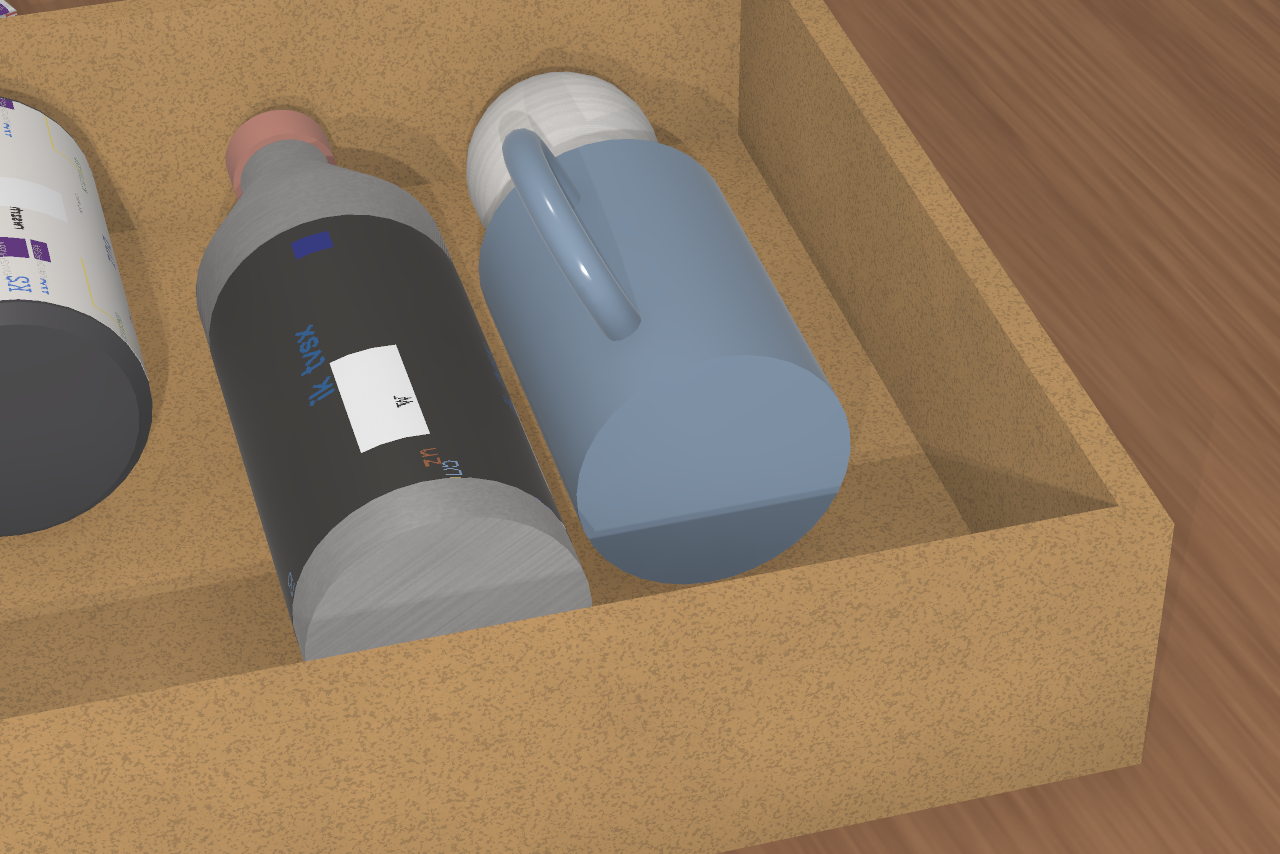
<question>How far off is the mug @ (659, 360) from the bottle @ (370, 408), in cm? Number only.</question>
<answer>7.1</answer>
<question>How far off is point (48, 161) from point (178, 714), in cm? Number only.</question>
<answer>23.1</answer>
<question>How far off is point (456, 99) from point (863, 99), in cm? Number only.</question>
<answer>14.3</answer>
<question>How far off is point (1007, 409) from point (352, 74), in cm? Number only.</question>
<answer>24.8</answer>
